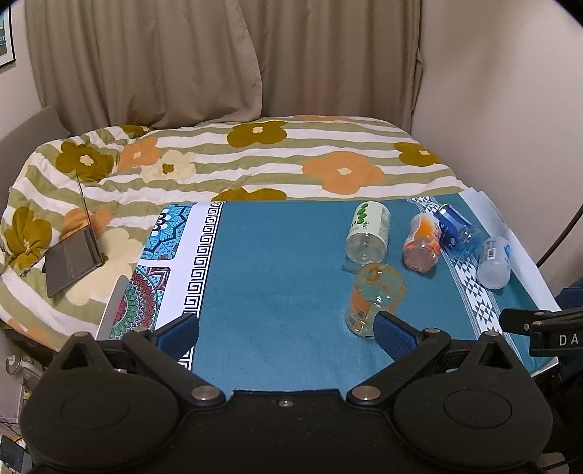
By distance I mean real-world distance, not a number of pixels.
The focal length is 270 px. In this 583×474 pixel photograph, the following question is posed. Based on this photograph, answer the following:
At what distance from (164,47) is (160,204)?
1.00 meters

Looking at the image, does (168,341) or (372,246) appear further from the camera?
(372,246)

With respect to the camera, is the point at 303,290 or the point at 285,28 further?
the point at 285,28

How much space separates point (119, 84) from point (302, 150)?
1.24m

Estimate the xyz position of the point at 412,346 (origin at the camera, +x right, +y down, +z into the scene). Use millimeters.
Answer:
(51, 38, 98)

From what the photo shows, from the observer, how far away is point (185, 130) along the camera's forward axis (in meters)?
1.18

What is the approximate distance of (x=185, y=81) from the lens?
3.877 ft

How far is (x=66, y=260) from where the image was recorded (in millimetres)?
638

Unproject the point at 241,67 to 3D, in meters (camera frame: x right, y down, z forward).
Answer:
(-0.221, -0.896, 1.075)

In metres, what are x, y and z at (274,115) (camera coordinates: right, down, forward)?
(-0.071, -0.755, 1.348)

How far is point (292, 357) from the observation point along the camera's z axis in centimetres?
30.7

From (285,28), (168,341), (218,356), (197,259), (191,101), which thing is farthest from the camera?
(191,101)

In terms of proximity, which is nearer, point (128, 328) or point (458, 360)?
point (458, 360)

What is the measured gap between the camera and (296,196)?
80.8 cm

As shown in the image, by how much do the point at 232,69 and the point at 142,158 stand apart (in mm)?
630

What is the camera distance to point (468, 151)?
2.881 feet

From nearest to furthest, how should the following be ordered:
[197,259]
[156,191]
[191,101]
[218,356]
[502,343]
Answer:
[502,343] < [218,356] < [197,259] < [156,191] < [191,101]

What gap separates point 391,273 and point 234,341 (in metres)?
0.21

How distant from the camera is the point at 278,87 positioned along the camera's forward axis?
1247 millimetres

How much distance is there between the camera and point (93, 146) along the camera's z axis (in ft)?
3.37

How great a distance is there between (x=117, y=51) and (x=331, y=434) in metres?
1.84

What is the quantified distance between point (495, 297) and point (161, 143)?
136.9 cm

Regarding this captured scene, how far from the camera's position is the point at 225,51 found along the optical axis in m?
1.06
